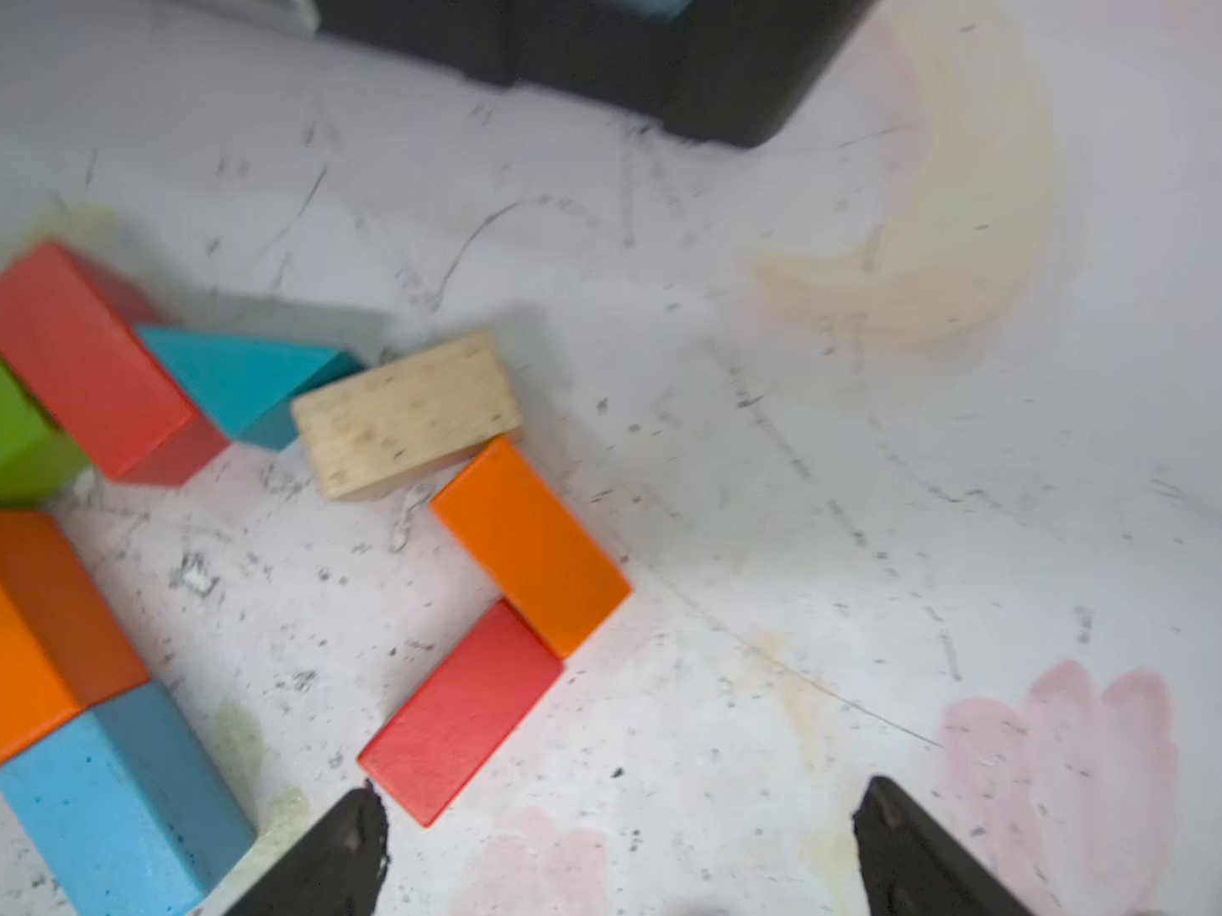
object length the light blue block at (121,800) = 0.057 metres
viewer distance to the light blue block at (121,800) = 0.152 metres
